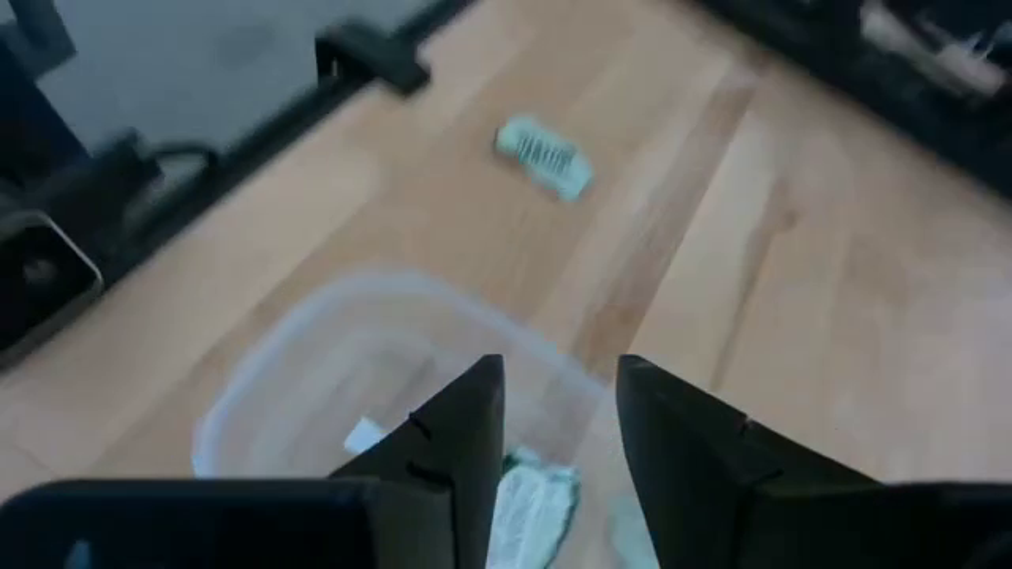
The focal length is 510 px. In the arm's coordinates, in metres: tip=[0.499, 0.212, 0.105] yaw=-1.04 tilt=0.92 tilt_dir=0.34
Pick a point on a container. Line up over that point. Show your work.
Container: at (381, 339)
Spot straight below the gripper: (472, 468)
Error right in the image ~ -0.039 m
Error up in the image ~ 0.047 m
Image right, in the arm's axes = (cos(yaw), sin(yaw)) = (cos(-1.04), sin(-1.04)) = (0.506, -0.862)
Image up, in the arm's axes = (-sin(yaw), cos(yaw)) = (0.862, 0.506)
Move = error right * image right + error up * image up = -0.039 * (0.506, -0.862) + 0.047 * (0.862, 0.506) = (0.021, 0.057) m
New position = tip + move = (0.499, 0.212) + (0.021, 0.057) = (0.520, 0.269) m
Distance to move = sqrt(0.021**2 + 0.057**2) = 0.061 m
Lined up already (within 0.02 m)? 0.061 >= 0.02, so no
